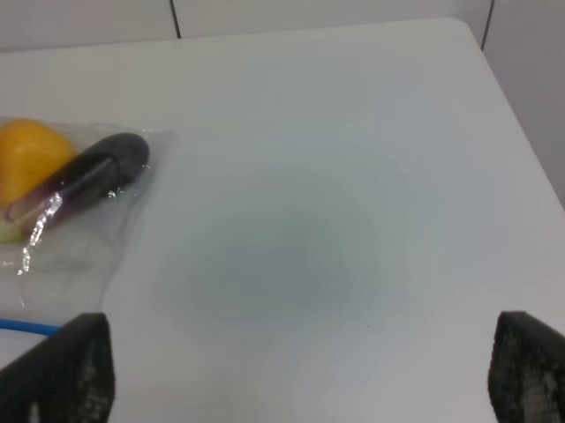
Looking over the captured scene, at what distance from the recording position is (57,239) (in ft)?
1.443

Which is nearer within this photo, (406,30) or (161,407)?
(161,407)

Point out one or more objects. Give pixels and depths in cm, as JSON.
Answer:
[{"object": "pear", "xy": [31, 159], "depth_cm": 46.8}]

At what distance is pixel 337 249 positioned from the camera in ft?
1.380

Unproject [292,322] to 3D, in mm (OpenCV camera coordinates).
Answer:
(6, 78, 379)

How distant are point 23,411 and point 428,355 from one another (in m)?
0.305

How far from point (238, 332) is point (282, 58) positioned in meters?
0.346

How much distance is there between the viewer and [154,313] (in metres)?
0.389

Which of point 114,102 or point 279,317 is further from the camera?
point 114,102

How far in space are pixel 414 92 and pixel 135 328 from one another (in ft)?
1.175

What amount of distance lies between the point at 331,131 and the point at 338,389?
25.8cm

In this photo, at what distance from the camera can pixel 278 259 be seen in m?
0.416

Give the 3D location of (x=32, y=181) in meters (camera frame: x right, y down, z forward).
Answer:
(-0.216, -0.027, 0.466)

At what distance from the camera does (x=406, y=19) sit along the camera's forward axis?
2.134 feet

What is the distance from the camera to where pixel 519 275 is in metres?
0.397

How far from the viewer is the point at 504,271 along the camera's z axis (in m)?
0.400

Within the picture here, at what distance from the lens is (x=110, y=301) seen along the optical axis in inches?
15.66
